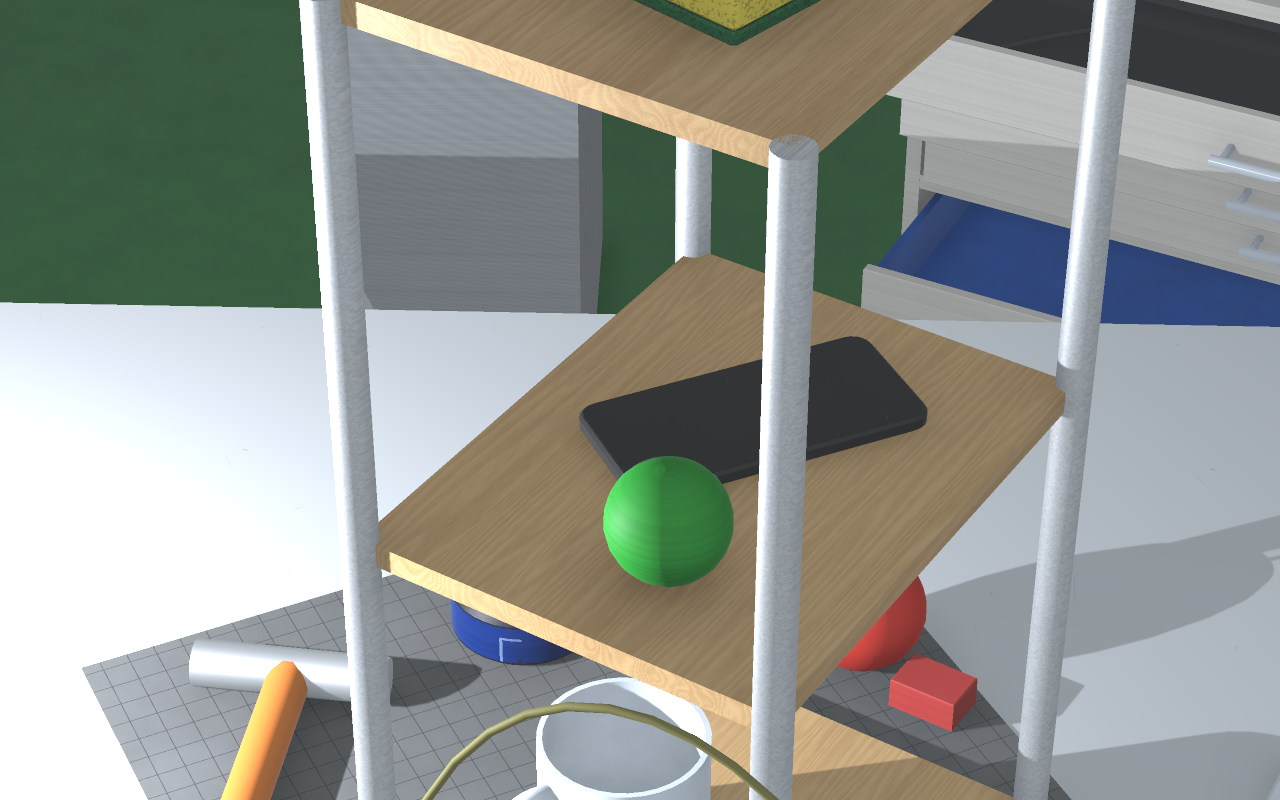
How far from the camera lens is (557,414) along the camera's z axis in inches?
56.41

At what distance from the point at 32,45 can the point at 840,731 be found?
7.702 ft

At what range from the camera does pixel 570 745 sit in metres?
1.58

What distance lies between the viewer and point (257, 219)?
3.44 m

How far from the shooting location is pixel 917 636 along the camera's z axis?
1.70 meters

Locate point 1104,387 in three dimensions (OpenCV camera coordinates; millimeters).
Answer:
(296, -8, 1941)

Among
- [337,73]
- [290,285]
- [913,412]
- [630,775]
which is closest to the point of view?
[337,73]

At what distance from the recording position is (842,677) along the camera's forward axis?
5.632ft

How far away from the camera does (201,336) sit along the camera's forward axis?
1986 millimetres

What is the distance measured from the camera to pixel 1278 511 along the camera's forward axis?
1.84 meters

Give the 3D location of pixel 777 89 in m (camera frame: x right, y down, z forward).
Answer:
(0.051, -0.115, 1.133)

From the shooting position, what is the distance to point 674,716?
1568 millimetres

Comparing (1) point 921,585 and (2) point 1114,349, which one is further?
(2) point 1114,349

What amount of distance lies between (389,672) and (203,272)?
67.74 inches

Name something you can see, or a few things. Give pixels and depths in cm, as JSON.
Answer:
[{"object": "phone", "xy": [731, 413], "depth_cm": 142.0}, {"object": "ball", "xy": [668, 521], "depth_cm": 129.5}]

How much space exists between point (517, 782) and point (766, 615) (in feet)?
1.50

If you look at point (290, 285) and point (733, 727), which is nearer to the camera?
point (733, 727)

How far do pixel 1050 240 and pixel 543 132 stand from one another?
0.67 meters
